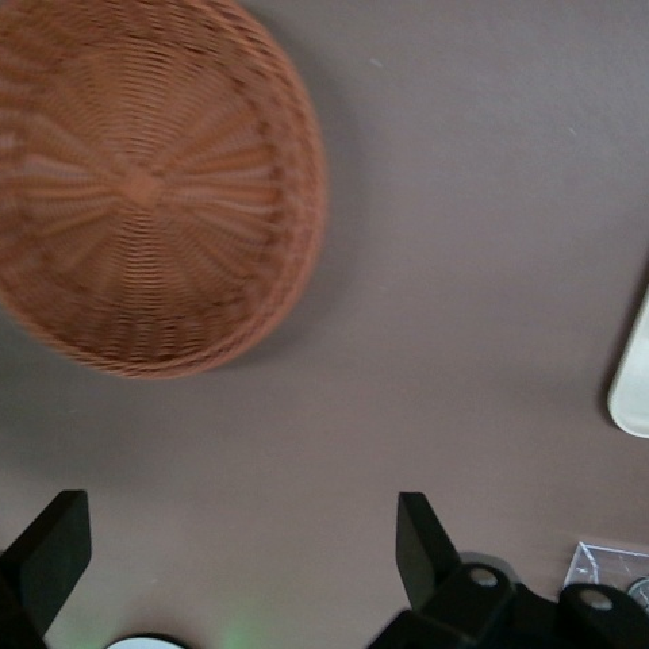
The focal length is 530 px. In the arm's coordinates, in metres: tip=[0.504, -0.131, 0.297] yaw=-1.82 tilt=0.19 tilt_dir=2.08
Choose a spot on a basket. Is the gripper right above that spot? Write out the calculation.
Basket: at (134, 183)
Spot straight below the gripper: (317, 291)
Error right in the image ≈ -0.146 m
Error up in the image ≈ 0.091 m
Image right, in the arm's axes = (cos(yaw), sin(yaw)) = (cos(-1.82), sin(-1.82)) = (-0.247, -0.969)
Image up, in the arm's axes = (-sin(yaw), cos(yaw)) = (0.969, -0.247)
Move = error right · image right + error up · image up = -0.146 · (-0.247, -0.969) + 0.091 · (0.969, -0.247) = (0.124, 0.119) m
New position = tip + move = (0.504, -0.131) + (0.124, 0.119) = (0.628, -0.012) m
Distance to move = √(0.124² + 0.119²) = 0.172 m
Lined up (within 0.02 m)? 0.172 ≥ 0.02, so no
